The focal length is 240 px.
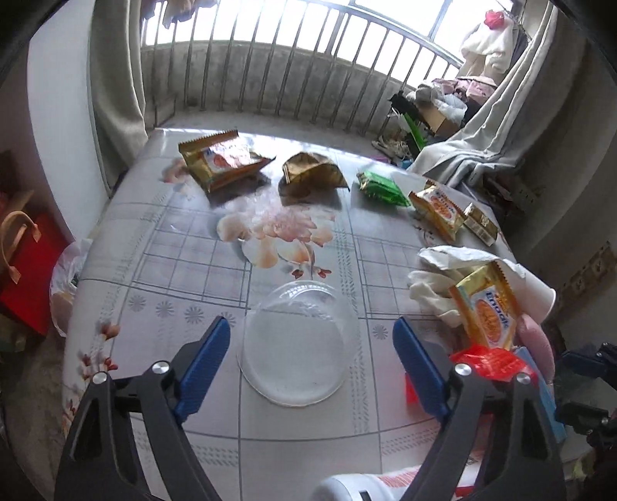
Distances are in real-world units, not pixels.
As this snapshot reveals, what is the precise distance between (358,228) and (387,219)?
54 mm

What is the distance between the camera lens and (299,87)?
58.72 inches

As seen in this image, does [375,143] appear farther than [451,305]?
Yes

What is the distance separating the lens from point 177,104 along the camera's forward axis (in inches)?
54.99

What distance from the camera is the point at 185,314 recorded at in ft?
0.53

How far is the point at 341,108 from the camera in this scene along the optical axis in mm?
1652

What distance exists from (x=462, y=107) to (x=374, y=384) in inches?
55.72

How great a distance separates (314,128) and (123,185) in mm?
1744

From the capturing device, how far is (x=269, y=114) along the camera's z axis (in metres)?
1.66

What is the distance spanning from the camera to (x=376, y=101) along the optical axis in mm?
1588

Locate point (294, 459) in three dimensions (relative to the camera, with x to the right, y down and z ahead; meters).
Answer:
(-0.010, 0.135, 0.117)

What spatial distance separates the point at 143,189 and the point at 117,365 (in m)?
0.20

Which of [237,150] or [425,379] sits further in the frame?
[237,150]

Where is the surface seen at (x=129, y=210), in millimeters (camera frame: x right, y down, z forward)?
(-195, -53, 201)

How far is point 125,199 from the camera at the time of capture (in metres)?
0.21

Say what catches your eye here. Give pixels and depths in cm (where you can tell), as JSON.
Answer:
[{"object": "green packet", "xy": [382, 189], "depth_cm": 29.8}, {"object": "crumpled gold wrapper", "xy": [312, 175], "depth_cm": 27.6}, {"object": "clear plastic dome lid", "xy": [299, 343]}, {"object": "red bag", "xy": [27, 270]}]

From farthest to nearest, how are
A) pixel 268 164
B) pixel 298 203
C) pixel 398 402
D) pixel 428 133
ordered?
pixel 428 133 → pixel 268 164 → pixel 298 203 → pixel 398 402

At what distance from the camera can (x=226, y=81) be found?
1.37 meters
